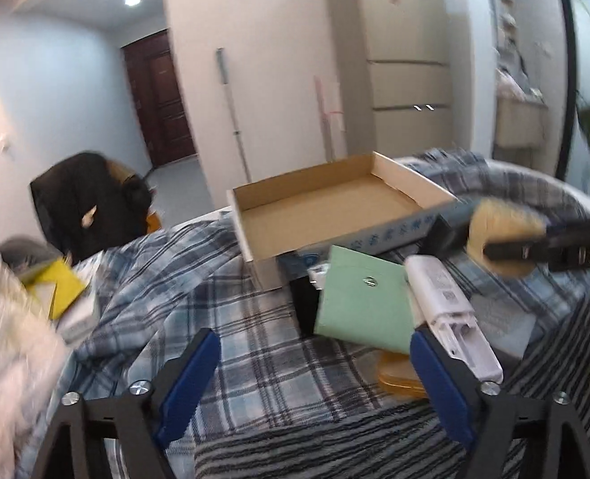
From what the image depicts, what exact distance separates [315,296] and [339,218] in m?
0.166

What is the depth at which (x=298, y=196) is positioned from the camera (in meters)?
0.411

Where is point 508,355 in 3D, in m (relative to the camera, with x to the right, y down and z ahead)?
(0.152, 0.082, 0.141)

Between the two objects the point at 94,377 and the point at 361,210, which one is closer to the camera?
the point at 94,377

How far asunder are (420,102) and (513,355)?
56.09 inches

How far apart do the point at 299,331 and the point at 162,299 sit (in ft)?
0.493

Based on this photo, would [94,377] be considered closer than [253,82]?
Yes

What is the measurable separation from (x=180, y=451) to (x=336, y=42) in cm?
180.0

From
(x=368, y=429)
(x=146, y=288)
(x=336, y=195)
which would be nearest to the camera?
(x=368, y=429)

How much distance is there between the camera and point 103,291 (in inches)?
11.57

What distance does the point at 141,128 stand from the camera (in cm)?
351.8

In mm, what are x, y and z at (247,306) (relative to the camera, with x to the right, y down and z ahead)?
(-47, 66, 263)

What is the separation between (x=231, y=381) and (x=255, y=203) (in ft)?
0.868

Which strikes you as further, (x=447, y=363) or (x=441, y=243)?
(x=441, y=243)

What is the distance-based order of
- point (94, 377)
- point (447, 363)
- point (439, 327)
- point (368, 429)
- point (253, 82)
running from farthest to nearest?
1. point (253, 82)
2. point (94, 377)
3. point (439, 327)
4. point (368, 429)
5. point (447, 363)

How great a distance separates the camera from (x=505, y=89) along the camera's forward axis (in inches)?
49.47

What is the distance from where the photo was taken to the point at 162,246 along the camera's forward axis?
1.155 ft

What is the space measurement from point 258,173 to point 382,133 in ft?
2.679

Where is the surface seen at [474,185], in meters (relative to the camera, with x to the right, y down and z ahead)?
(0.279, -0.089, 0.362)

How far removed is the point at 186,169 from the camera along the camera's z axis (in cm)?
343.3

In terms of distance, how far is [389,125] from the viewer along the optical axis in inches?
49.55

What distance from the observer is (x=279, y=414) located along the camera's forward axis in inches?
6.50

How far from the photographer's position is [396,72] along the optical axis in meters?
1.103
